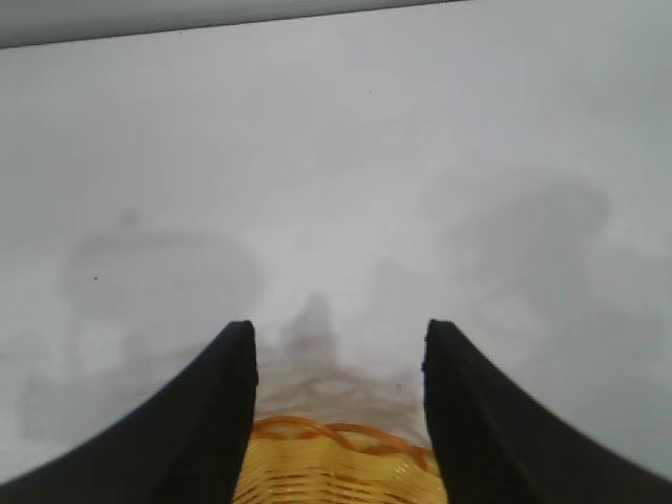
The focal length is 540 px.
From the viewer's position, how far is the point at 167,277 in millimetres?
245

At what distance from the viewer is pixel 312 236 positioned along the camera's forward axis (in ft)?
0.85

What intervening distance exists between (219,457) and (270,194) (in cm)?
17.7

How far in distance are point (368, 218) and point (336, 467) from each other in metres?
0.11

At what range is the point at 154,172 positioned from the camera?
25.9 centimetres

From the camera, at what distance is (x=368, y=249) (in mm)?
262

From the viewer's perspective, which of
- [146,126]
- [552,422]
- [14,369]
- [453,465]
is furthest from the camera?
[146,126]

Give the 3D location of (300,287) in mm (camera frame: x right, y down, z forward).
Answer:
(-20, 23, 253)

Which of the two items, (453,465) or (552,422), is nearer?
(552,422)

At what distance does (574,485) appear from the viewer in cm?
6.4

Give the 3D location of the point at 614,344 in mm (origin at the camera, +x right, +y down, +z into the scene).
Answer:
(135, 53, 272)

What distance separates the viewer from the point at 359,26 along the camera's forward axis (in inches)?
11.59

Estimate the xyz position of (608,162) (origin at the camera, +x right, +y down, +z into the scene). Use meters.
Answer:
(0.144, -0.041, 0.295)

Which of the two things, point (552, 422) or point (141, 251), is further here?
point (141, 251)

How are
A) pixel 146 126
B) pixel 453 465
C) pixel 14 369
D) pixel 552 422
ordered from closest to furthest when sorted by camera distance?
pixel 552 422 < pixel 453 465 < pixel 14 369 < pixel 146 126

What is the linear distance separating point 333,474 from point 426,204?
0.435 ft

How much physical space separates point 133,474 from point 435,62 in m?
0.27

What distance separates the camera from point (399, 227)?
26.6 centimetres

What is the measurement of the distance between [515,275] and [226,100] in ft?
0.56

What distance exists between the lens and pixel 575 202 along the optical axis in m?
0.29

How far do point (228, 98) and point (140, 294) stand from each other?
0.354 ft

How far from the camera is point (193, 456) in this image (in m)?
0.08
